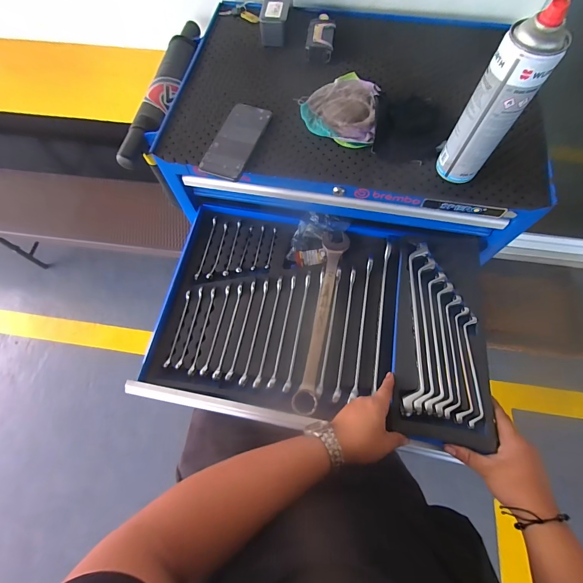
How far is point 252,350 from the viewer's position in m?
0.570

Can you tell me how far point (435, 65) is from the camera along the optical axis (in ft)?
1.964

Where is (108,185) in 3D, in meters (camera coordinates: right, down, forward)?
(-0.786, -0.458, 1.313)

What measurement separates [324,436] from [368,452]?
0.204 ft

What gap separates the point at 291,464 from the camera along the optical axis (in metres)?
0.384

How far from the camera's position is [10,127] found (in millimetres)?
1415

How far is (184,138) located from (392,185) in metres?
0.375

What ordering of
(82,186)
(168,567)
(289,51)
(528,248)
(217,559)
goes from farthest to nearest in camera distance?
(528,248) → (82,186) → (289,51) → (217,559) → (168,567)

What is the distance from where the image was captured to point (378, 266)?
61.1cm

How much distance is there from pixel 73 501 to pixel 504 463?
150.0 cm

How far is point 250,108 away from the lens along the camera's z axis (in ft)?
1.827

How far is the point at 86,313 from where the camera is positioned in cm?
153.5

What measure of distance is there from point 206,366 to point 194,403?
0.075m

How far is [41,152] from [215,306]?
1647 mm

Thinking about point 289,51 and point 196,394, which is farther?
point 289,51

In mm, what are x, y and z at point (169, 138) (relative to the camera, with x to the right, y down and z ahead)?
(-219, -273, 545)

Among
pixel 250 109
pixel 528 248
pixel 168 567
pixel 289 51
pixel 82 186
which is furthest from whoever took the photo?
pixel 528 248

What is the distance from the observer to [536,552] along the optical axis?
1.193 ft

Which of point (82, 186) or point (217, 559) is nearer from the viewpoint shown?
point (217, 559)

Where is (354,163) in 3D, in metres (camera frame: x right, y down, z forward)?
(0.106, -0.217, 0.516)

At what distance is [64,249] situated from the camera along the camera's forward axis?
1.491 meters

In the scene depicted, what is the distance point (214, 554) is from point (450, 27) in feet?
3.128

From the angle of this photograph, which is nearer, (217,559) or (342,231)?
(217,559)
